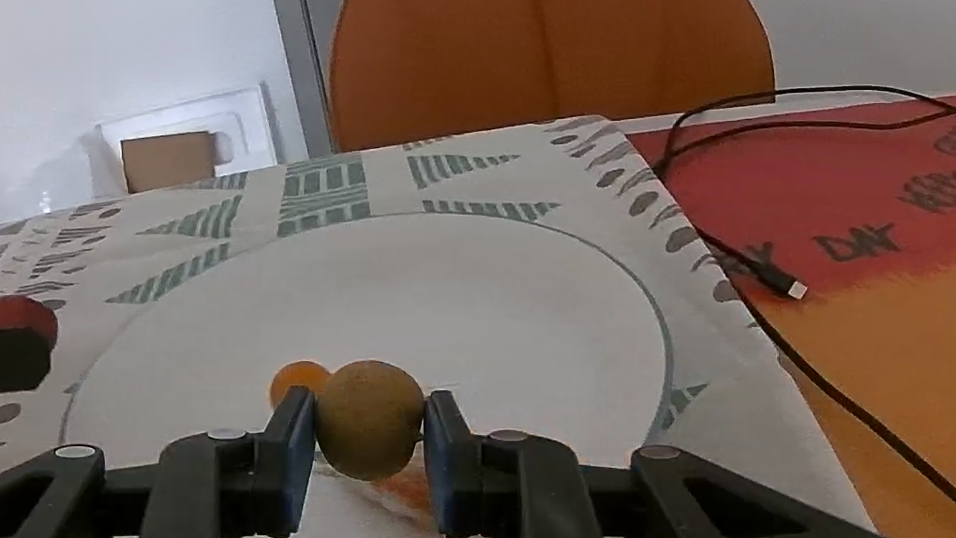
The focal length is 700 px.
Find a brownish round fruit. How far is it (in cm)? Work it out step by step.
Location: (371, 417)
Opposite edges: (370, 360), (370, 481)
Apparent size = 481 - 360 = 121 px
True size ~ 2.4 cm
Distance = focal length * true size / apparent size = 700 * 2.4 / 121 = 13.9 cm
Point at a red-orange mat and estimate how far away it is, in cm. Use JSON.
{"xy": [918, 293], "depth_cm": 25.3}
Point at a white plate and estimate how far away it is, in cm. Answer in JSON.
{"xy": [543, 293], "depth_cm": 26.7}
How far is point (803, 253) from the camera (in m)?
0.303
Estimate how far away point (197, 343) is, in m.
0.281
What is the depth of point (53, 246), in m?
0.475
